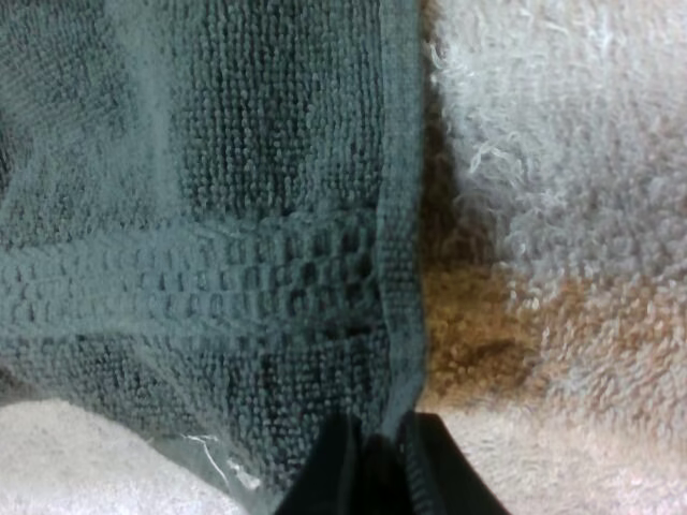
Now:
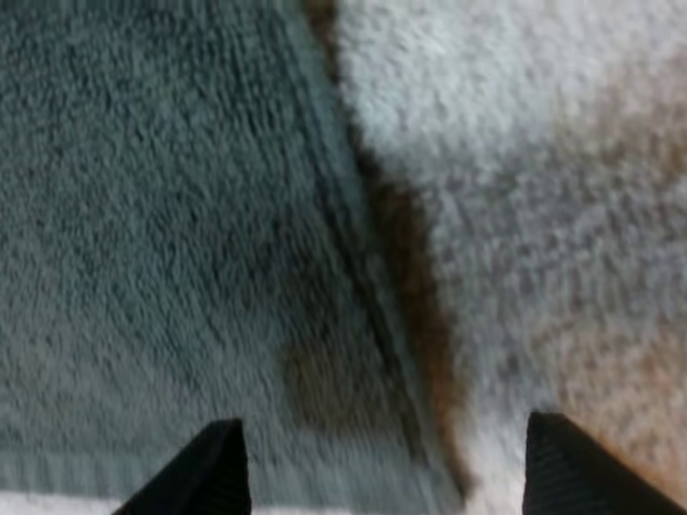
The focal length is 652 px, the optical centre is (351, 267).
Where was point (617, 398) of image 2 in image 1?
out of view
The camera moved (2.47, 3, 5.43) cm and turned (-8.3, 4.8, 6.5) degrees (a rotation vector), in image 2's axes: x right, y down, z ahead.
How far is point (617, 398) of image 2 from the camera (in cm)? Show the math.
Match in image 1: out of view, so can't triangulate
Depth by eye: about 11.4 cm
